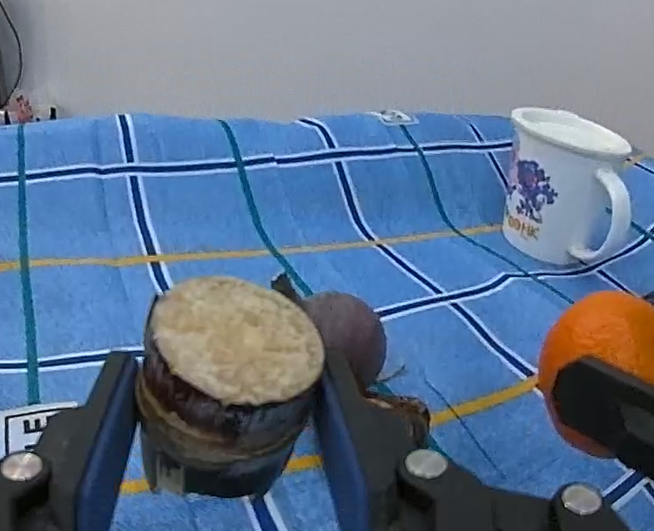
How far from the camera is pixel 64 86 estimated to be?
147.9cm

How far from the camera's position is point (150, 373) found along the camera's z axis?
0.326ft

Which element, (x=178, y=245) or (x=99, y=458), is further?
(x=178, y=245)

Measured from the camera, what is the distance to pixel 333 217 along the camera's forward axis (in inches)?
15.14

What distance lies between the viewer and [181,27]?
1.318 metres

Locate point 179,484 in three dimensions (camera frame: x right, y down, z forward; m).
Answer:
(-0.032, 0.051, 0.112)

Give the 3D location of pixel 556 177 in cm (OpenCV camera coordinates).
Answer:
(16.4, -5.8, 34.8)

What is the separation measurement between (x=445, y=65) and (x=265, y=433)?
1276 mm

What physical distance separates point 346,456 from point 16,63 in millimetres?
1861

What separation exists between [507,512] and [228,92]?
1.433m

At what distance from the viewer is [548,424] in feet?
0.758

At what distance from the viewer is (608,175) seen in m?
0.331

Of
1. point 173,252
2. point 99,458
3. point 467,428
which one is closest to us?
point 99,458

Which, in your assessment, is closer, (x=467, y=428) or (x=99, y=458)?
(x=99, y=458)

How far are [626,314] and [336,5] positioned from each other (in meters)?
1.268

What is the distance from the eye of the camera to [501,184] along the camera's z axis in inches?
17.82

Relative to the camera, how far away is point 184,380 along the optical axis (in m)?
0.094

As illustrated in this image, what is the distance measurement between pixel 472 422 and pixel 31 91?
1.772 m

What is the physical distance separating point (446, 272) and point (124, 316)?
20.2 centimetres

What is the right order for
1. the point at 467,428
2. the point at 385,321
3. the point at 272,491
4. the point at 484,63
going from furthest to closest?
the point at 484,63 > the point at 385,321 > the point at 467,428 > the point at 272,491

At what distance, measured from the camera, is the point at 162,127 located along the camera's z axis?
368mm

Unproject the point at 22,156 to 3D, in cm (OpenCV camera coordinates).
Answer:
(-21.0, -7.5, 32.1)
